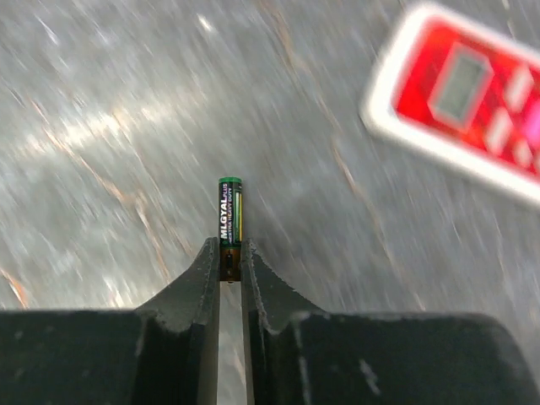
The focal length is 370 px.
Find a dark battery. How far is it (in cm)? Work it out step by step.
Location: (230, 183)
Opposite edges: (230, 177), (230, 282)
Size in pixels = 282 - 177 = 105 px
True size ≈ 4.4 cm
Depth = focal length · true size / size in pixels = 370 · 4.4 / 105 = 15.5 cm
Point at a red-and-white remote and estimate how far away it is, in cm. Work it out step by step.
Location: (477, 100)
Opposite edges: (472, 175), (530, 48)
Size in pixels = √((530 - 472)² + (175 - 48)²) = 140 px
True size ≈ 5.4 cm
Depth = focal length · true size / size in pixels = 370 · 5.4 / 140 = 14.3 cm
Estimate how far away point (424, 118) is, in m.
0.145
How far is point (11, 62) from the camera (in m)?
0.153
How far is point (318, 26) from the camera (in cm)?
15.7
